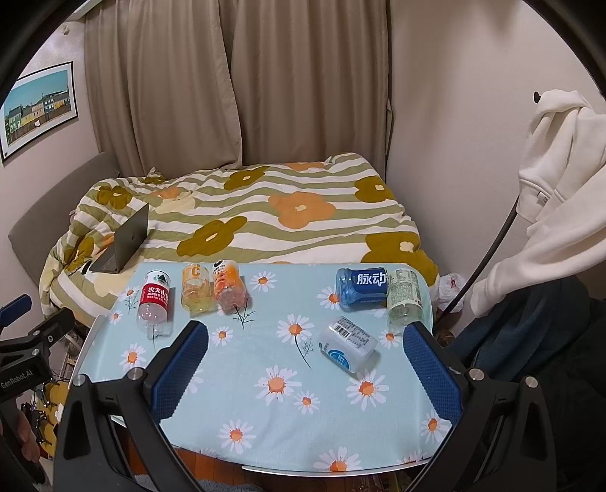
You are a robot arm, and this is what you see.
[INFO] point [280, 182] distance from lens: 1.155 meters
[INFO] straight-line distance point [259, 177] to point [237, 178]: 0.192 meters
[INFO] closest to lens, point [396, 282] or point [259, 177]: Point [396, 282]
